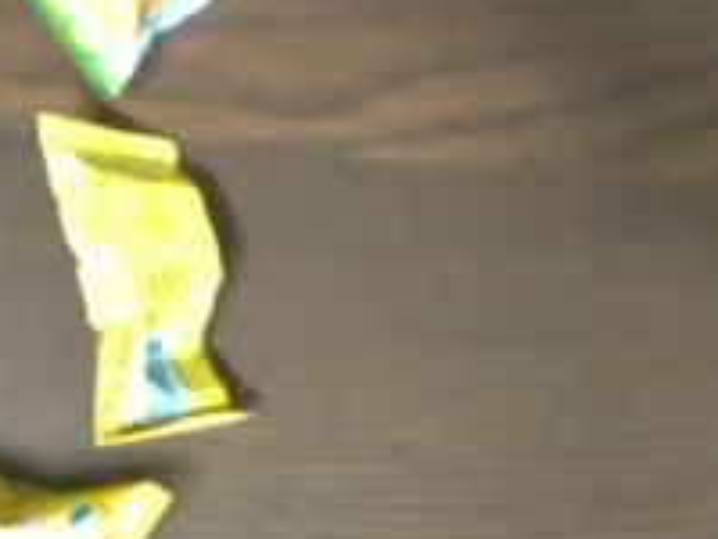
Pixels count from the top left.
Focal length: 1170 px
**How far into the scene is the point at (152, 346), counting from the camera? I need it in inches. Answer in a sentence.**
The camera sees the point at (152, 346) at a depth of 14.8 inches.

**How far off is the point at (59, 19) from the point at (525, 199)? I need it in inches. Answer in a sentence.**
The point at (525, 199) and the point at (59, 19) sit about 7.2 inches from each other.

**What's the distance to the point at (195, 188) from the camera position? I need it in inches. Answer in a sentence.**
The distance between the camera and the point at (195, 188) comes out to 16.0 inches.

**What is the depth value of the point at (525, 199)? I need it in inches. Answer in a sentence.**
From where the picture was taken, the point at (525, 199) is about 17.3 inches away.

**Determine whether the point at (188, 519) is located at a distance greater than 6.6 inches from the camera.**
Yes

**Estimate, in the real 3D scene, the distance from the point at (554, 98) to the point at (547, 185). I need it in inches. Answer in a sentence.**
The distance from the point at (554, 98) to the point at (547, 185) is 1.4 inches.

